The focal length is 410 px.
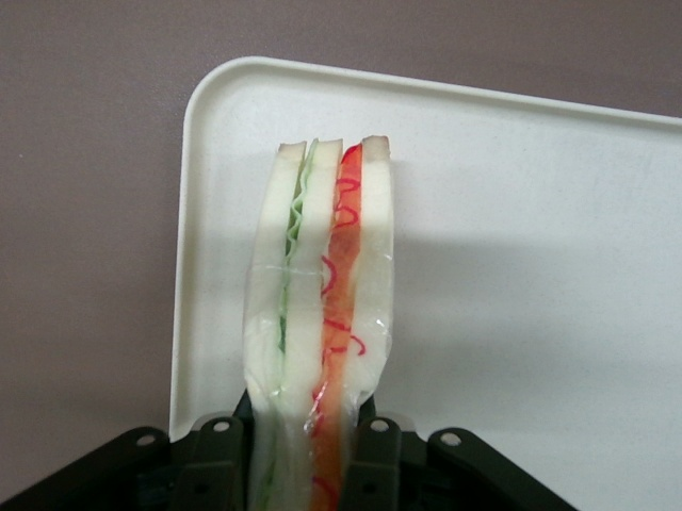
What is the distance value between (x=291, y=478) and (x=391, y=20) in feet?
0.641

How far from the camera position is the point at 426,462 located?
108 millimetres

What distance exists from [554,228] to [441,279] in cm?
6.5

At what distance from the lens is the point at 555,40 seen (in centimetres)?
19.8

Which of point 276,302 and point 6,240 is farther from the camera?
point 6,240

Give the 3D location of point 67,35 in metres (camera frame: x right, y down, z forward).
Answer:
(-0.129, -0.105, 0.192)

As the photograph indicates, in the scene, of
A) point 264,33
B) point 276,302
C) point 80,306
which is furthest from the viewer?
point 80,306

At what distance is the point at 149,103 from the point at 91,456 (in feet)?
0.526

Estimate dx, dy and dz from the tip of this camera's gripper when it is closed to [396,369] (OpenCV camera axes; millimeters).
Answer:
(41, 7, 63)

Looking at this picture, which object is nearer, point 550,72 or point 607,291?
point 550,72

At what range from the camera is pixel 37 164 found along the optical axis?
20.2cm

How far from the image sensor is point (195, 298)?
21.4 cm

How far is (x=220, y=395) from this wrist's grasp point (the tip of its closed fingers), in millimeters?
85

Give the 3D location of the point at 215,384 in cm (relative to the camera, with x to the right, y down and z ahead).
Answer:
(-6.9, 6.7, 22.3)

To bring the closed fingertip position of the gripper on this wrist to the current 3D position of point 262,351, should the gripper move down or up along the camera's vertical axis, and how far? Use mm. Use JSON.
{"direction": "up", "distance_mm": 24}

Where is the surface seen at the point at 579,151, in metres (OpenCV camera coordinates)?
(0.119, -0.055, 0.208)

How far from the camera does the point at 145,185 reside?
20.6 cm

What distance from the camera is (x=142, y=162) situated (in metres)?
0.204

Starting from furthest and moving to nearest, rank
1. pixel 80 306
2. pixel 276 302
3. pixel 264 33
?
1. pixel 80 306
2. pixel 264 33
3. pixel 276 302

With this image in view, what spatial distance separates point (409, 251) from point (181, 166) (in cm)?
11.9

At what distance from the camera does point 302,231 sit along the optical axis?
14.7 cm

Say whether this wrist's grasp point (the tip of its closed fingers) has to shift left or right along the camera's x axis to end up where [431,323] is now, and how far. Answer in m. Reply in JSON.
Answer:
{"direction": "right", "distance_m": 0.059}

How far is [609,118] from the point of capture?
0.205 metres

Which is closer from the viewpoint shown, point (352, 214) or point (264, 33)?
point (352, 214)

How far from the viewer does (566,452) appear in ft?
0.791

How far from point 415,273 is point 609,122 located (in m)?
0.123

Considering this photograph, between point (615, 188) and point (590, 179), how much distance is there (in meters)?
0.014
